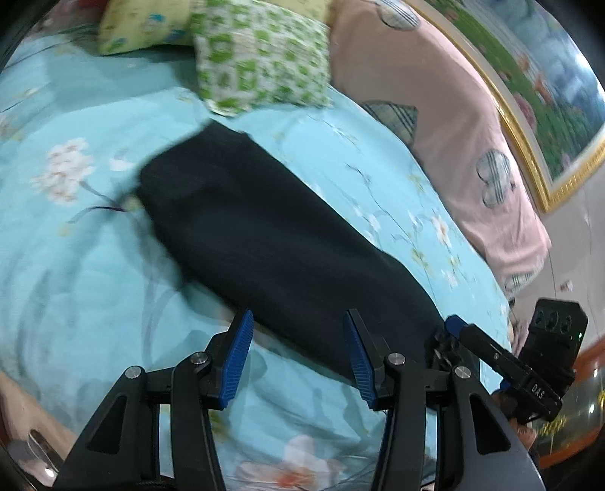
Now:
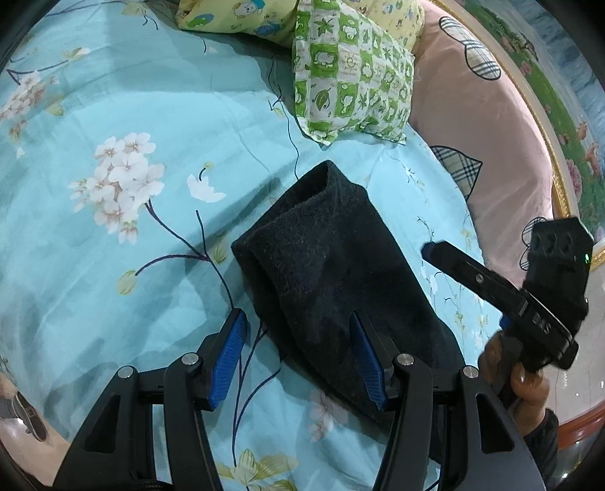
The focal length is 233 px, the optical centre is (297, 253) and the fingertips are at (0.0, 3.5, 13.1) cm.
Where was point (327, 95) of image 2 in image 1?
[227, 76]
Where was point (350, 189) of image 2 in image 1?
[228, 134]
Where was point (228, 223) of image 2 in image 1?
[136, 182]
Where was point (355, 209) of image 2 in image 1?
[232, 147]
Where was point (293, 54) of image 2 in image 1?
[195, 51]
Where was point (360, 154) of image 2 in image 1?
[272, 118]
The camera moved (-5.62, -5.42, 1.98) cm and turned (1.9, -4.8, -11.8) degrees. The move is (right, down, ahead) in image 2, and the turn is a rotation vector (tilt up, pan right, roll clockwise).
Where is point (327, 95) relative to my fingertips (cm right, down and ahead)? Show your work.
In image 1: (227, 76)
Lens distortion: too large to triangulate
Estimated depth ≈ 21.7 cm
Right of the camera ≈ 3.4 cm
Down from the camera ≈ -17.8 cm
Offset = (right, down, depth) - fingertips = (3.4, -17.8, 21.7) - (0.0, 3.5, 13.1) = (3.4, -21.3, 8.6) cm
Between the fingers? no
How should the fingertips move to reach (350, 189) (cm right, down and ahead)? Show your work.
In image 1: (228, 134)
Lens distortion: too large to triangulate
Estimated depth ≈ 15.0 cm
Right of the camera ≈ 3.6 cm
Down from the camera ≈ -4.3 cm
Offset = (right, down, depth) - fingertips = (3.6, -4.3, 15.0) - (0.0, 3.5, 13.1) = (3.6, -7.8, 1.9) cm
Between the fingers? no
